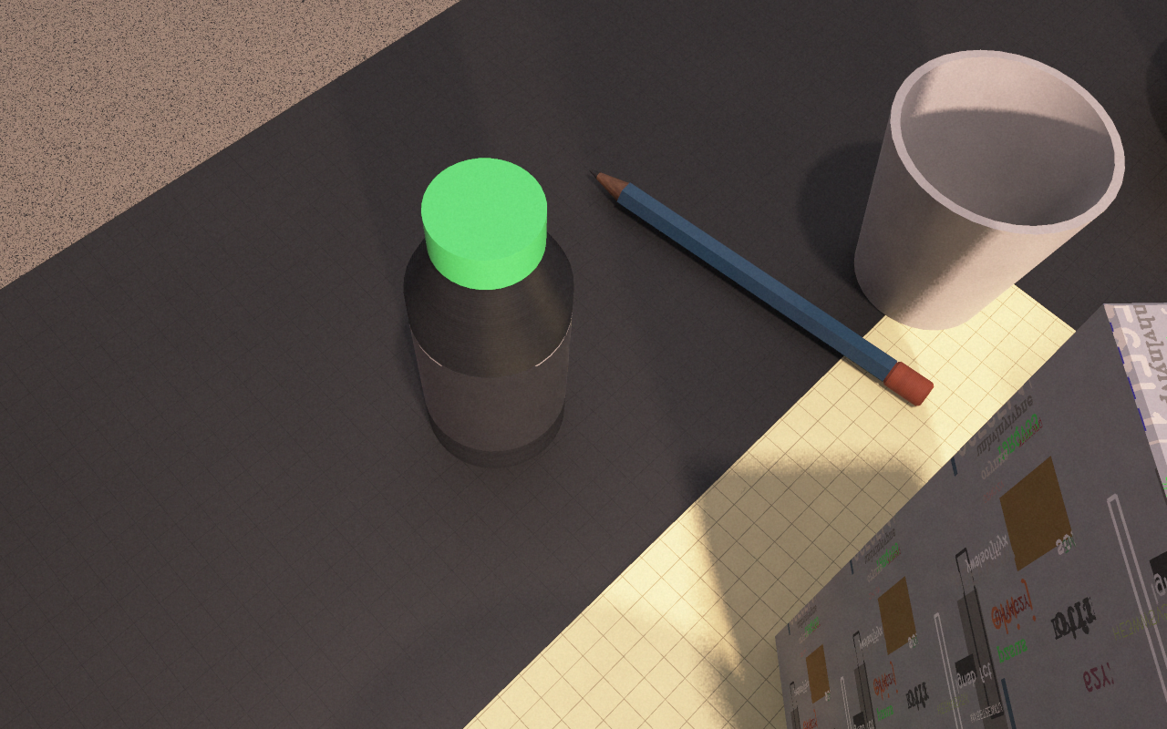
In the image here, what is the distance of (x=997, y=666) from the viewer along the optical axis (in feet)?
0.54

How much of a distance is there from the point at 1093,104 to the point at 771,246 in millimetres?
114

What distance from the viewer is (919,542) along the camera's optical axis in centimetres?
19.5

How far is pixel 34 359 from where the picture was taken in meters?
0.34

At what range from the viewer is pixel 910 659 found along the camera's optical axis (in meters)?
0.20

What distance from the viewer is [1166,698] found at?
121 millimetres

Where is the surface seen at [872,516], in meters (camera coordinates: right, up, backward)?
(0.094, -0.049, -0.328)

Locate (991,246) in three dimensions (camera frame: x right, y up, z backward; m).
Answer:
(0.121, 0.035, -0.300)

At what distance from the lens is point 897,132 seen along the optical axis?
1.002 feet

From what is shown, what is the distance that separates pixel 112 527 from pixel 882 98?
0.33 m

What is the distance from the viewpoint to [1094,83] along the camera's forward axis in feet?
1.39

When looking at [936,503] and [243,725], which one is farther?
[243,725]

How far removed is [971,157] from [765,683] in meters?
0.19

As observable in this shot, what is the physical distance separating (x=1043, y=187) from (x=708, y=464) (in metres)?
0.15

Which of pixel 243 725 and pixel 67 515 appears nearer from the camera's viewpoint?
pixel 243 725

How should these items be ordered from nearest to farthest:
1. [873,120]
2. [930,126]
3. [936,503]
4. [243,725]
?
[936,503] < [243,725] < [930,126] < [873,120]

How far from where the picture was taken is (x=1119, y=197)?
39.5 cm
